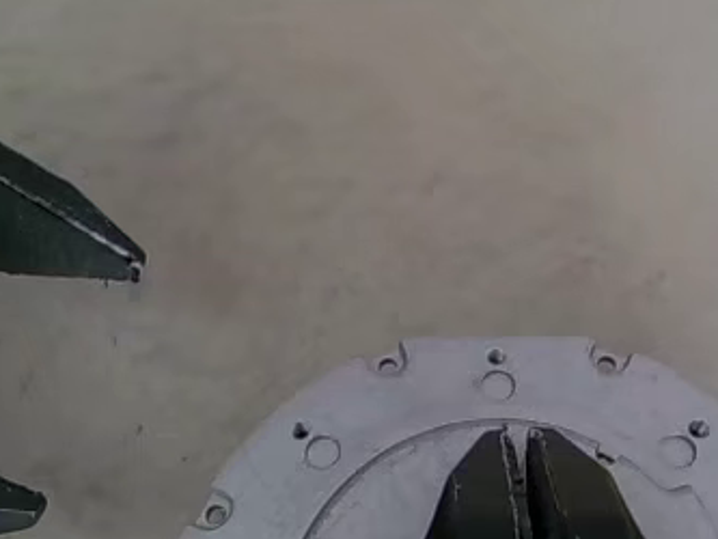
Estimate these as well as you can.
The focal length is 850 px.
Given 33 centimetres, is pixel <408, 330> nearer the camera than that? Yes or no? yes
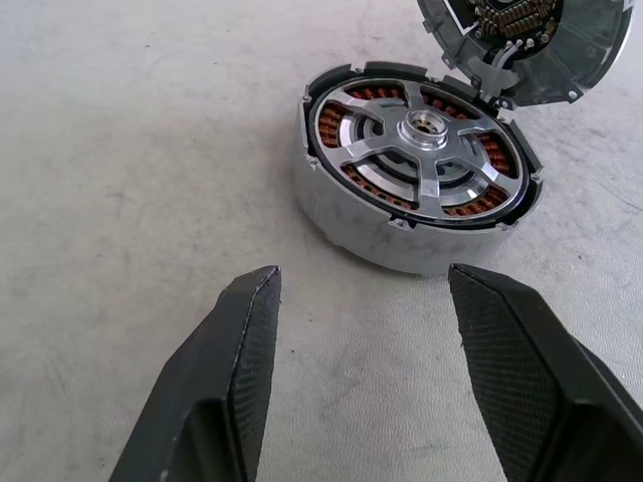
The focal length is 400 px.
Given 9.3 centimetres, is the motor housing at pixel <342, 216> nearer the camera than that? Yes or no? no
